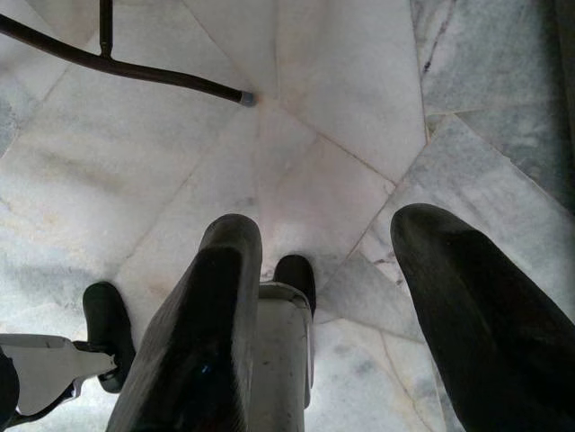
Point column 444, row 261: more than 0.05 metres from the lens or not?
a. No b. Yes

b. Yes

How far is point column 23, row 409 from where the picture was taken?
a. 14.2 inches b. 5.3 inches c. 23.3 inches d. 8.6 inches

a. 14.2 inches

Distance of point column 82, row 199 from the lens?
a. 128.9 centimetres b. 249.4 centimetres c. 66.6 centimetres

c. 66.6 centimetres

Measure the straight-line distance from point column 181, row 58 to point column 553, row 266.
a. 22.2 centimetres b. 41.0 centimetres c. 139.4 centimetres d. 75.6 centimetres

d. 75.6 centimetres

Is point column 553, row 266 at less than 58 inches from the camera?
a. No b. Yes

b. Yes

